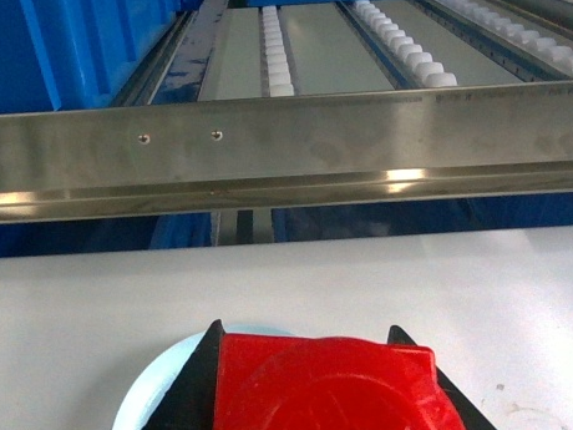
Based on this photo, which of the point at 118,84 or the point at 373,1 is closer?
the point at 118,84

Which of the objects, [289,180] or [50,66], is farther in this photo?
[289,180]

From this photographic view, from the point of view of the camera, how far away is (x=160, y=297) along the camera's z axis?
1.495 ft

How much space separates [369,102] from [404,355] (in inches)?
12.78

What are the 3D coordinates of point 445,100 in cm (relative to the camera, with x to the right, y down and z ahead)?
(11.8, -8.5, 37.8)

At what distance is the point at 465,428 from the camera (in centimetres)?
6.9

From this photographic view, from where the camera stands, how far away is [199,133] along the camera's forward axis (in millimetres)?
375

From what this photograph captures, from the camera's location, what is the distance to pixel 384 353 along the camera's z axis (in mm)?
69

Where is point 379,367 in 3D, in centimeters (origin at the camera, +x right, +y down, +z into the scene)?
(1.2, 2.0, 6.7)

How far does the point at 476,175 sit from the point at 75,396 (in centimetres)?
37.2

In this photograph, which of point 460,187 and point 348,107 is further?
point 460,187

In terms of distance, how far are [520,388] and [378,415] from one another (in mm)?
383

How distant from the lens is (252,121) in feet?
1.227

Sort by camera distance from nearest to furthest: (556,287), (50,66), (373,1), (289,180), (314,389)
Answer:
(314,389)
(50,66)
(289,180)
(556,287)
(373,1)

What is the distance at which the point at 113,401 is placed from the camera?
1.235 feet

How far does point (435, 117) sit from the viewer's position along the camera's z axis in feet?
1.264

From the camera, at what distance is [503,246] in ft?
1.657

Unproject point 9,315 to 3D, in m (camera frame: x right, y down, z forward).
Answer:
(-0.253, 0.092, 0.438)

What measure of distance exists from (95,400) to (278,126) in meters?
0.257

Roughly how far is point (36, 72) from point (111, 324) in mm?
219

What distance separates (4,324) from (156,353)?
14.7 cm

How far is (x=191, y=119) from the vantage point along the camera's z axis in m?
0.368

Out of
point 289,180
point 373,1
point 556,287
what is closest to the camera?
point 289,180
